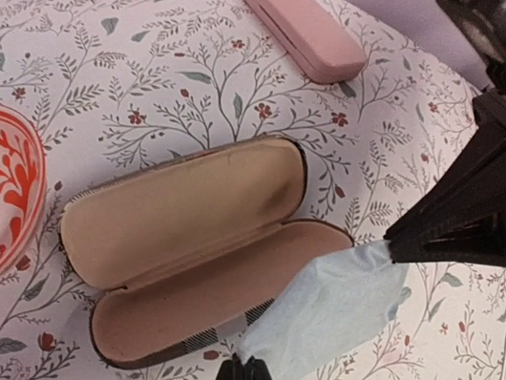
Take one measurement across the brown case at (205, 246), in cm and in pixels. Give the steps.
Physical size ≈ 8.9 cm
Edge pixels: (175, 161), (232, 319)
Size in pixels = √((232 - 175)² + (319 - 161)²) = 168 px
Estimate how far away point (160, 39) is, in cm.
28.1
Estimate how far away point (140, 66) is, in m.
0.261
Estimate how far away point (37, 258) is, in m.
0.180
